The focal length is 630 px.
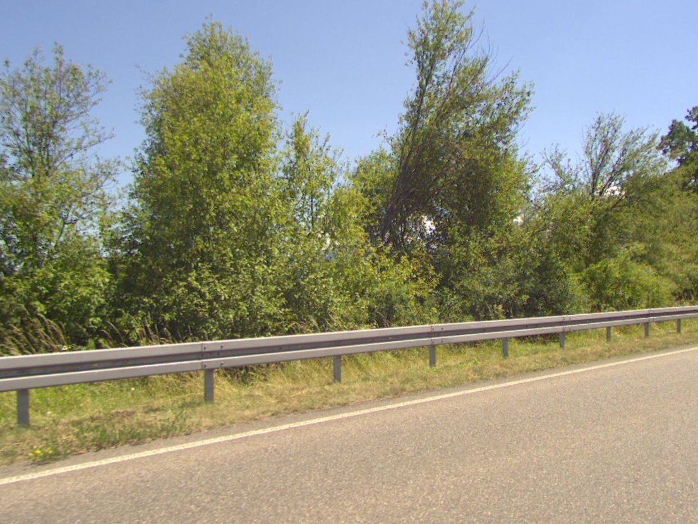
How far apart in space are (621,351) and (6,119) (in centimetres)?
1174

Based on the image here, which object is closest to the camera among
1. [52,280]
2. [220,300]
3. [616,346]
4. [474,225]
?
[52,280]

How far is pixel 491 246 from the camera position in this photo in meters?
18.4

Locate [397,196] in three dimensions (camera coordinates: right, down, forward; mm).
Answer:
(1646, -2193, 22029)

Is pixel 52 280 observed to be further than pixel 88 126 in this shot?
No

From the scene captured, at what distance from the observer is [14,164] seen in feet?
33.3

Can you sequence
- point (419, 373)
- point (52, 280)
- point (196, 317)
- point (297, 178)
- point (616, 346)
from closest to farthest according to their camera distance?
point (419, 373) → point (52, 280) → point (196, 317) → point (616, 346) → point (297, 178)

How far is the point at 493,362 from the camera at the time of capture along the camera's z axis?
396 inches

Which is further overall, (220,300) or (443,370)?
(220,300)

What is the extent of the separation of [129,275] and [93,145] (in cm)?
223

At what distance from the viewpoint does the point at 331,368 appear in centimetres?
1039

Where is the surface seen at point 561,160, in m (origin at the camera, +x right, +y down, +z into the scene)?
(8.83, -4.08, 26.77)

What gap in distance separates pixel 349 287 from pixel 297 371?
4.31m

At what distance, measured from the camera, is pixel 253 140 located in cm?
1430

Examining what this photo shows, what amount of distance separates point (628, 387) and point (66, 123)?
396 inches

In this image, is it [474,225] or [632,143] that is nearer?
[474,225]

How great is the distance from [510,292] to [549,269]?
5.54 feet

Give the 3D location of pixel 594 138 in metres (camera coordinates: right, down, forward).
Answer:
(10.17, -4.94, 26.72)

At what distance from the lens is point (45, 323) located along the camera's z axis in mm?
9676

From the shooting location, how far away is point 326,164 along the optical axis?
14295 mm

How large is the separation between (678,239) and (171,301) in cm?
2242

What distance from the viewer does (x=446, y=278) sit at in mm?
17912

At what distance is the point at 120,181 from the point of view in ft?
32.7
